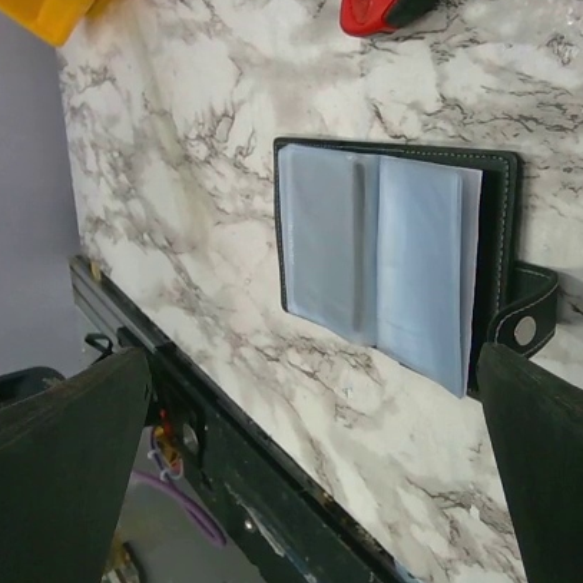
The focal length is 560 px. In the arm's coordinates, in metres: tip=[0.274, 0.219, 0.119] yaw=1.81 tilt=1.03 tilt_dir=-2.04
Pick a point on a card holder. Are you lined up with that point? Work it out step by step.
Card holder: at (520, 328)
Going straight down, the gripper lands at: (532, 286)
Gap right in the picture ≈ 0.014 m (measured parallel to the ground, though from here the point appears left of the landing spot)
Gap up in the picture ≈ -0.006 m
Picture right, in the arm's axes = (cos(yaw), sin(yaw)) = (cos(1.81), sin(1.81)) = (-0.237, 0.972)
Picture up, in the arm's axes = (-sin(yaw), cos(yaw)) = (-0.972, -0.237)
Move = gap right * picture right + gap up * picture up = 0.014 * (-0.237, 0.972) + (-0.006) * (-0.972, -0.237) = (0.003, 0.015) m
New position = tip + move = (0.274, 0.219) + (0.003, 0.015) = (0.277, 0.234) m
Length of the move = sqrt(0.003^2 + 0.015^2) = 0.015 m
Lined up (within 0.02 m)? 0.015 < 0.02, so yes
